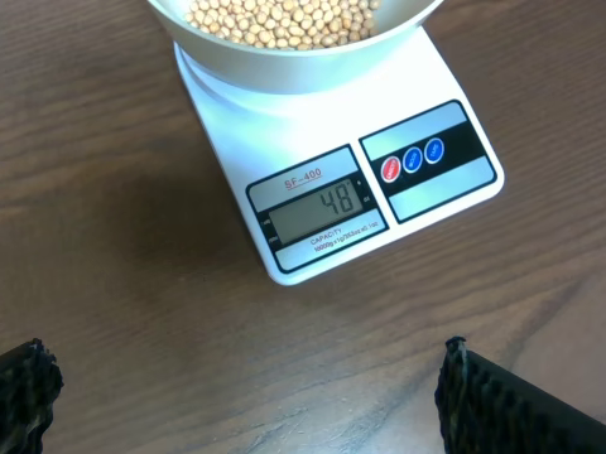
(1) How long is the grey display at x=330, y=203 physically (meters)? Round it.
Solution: ~0.05 m
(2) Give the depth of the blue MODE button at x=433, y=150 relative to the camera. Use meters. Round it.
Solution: ~0.24 m
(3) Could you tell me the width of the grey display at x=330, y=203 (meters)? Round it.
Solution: ~0.02 m
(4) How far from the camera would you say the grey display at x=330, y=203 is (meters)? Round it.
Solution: ~0.23 m
